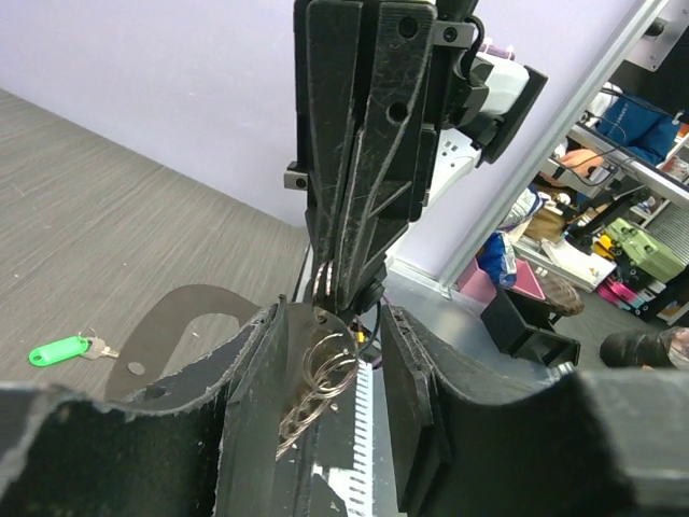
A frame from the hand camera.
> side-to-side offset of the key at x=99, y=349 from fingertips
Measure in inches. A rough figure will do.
left 10 in
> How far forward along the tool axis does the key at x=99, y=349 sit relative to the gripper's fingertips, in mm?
roughly 121 mm
